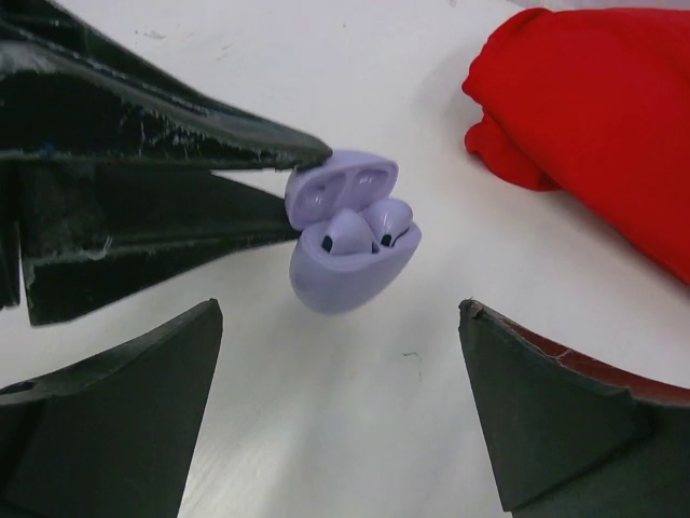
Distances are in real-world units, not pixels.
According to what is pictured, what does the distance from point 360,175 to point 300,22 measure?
0.331 metres

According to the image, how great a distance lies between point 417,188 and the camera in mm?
305

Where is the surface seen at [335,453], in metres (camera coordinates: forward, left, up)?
(0.215, 0.005, -0.099)

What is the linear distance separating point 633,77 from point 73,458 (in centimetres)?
34.8

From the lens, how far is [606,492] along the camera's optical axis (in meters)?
0.070

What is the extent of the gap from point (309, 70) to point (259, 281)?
20.5cm

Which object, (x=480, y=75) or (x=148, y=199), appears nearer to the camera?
(x=148, y=199)

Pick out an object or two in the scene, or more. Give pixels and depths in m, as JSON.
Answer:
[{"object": "red cloth", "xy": [604, 119], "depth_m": 0.268}, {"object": "lilac charging case", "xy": [345, 275], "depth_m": 0.122}]

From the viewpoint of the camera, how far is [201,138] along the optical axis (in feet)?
0.311

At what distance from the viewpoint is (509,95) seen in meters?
0.277

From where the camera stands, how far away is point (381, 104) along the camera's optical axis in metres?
0.346

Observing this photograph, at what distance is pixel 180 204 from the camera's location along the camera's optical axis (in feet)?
0.375

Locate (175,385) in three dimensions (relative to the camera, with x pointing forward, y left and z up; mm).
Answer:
(107, 44, -32)

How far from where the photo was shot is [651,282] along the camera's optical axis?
0.918 feet

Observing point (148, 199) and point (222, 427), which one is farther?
point (222, 427)

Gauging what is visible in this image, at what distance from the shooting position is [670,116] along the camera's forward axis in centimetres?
26.4

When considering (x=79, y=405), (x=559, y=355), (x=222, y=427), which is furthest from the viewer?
(x=222, y=427)

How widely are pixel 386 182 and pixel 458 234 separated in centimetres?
15.8
